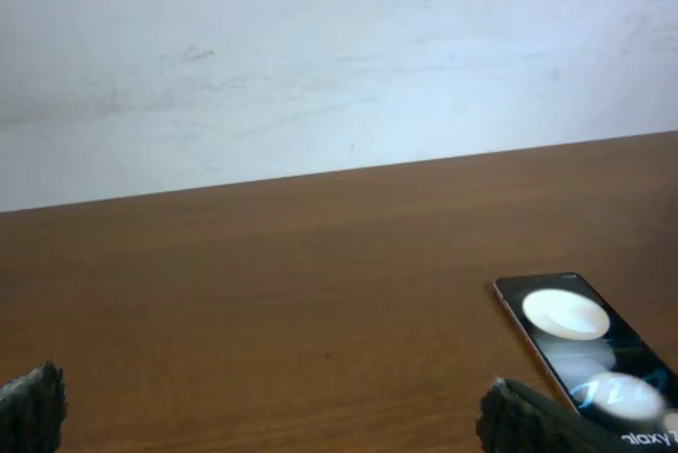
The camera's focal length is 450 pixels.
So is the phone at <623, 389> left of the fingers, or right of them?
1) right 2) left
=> 1) right
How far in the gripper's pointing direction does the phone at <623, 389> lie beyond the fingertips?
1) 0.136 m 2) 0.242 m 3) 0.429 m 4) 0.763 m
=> 1) 0.136 m
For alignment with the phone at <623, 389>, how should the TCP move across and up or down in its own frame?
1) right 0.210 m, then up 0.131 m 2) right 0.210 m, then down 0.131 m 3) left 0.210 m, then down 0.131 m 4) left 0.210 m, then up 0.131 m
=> 2) right 0.210 m, then down 0.131 m
